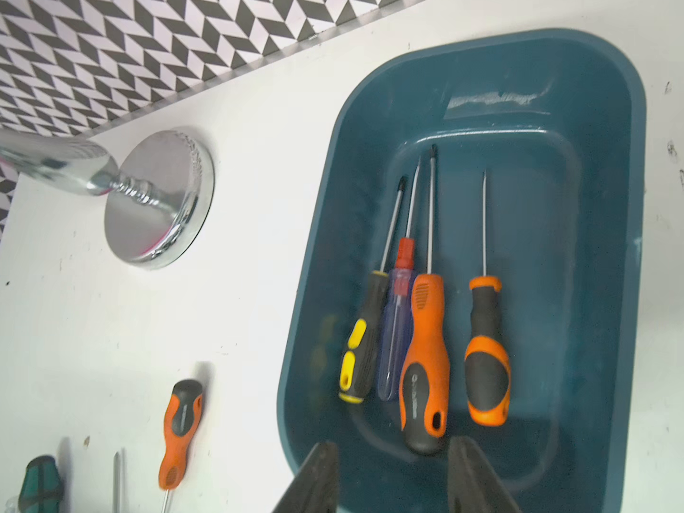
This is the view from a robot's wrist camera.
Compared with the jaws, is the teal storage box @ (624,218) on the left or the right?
Looks like right.
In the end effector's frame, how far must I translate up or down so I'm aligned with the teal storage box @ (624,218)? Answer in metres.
Shift 0.043 metres up.
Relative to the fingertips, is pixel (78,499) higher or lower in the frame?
Pixel (78,499) is lower in the frame.
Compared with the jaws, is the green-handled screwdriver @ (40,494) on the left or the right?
Looks like left.
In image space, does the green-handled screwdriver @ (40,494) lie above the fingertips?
No.
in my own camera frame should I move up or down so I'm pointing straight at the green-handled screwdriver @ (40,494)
Direction: down.
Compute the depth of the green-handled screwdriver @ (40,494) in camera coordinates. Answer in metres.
Looks like 0.305 metres.
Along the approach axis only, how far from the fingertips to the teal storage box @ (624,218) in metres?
Still 0.072 metres.
